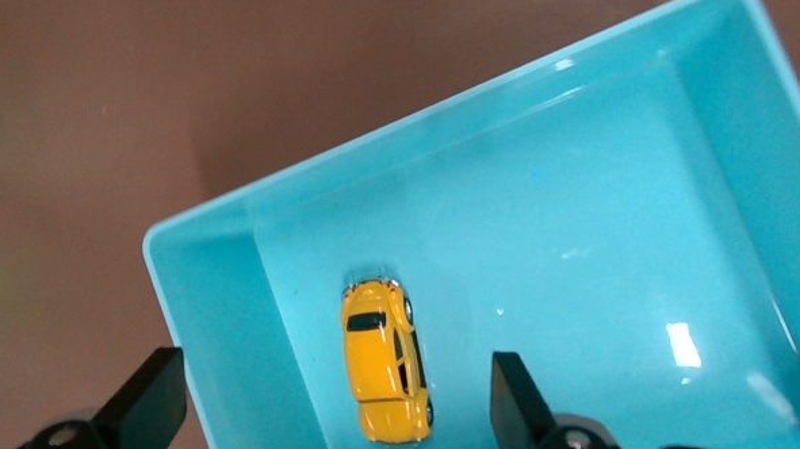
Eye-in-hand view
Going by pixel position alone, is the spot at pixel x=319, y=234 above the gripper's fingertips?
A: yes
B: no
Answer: A: yes
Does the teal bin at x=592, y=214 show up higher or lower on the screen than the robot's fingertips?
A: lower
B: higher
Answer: B: higher
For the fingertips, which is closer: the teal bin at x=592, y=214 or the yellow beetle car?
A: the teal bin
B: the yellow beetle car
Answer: B: the yellow beetle car
